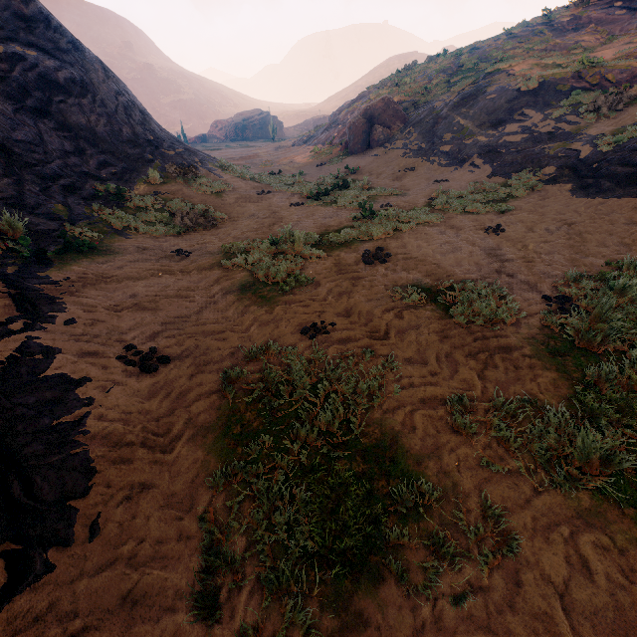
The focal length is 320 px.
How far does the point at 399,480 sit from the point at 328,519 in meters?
0.65

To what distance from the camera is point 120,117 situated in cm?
1272

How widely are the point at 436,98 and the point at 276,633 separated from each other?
957 inches

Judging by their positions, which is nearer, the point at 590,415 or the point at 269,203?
the point at 590,415

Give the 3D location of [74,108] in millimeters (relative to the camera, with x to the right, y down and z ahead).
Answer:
(-8499, -7287, 11078)

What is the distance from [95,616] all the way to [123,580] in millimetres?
190

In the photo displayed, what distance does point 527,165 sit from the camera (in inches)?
426

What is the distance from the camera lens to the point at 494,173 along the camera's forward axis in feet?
37.9

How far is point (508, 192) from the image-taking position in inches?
396

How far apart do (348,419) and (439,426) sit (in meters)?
0.85

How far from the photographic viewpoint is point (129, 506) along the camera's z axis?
8.00 feet

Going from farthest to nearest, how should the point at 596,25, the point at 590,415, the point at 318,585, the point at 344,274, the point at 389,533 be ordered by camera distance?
1. the point at 596,25
2. the point at 344,274
3. the point at 590,415
4. the point at 389,533
5. the point at 318,585

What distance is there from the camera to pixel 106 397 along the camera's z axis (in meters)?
3.28

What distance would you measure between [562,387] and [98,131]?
15223 mm

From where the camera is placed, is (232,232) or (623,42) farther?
(623,42)

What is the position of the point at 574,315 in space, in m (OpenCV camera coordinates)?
(3.46, -0.05, 4.30)

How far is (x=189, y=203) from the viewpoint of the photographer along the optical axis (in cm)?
1055

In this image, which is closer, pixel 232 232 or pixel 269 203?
pixel 232 232

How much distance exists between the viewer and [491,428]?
9.53 ft

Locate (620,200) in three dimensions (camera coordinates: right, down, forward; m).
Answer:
(7.39, -2.88, 7.79)

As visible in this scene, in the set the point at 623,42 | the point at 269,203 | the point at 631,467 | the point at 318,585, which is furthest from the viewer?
the point at 623,42

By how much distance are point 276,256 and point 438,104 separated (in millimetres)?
17297

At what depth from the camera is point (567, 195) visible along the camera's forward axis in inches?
348
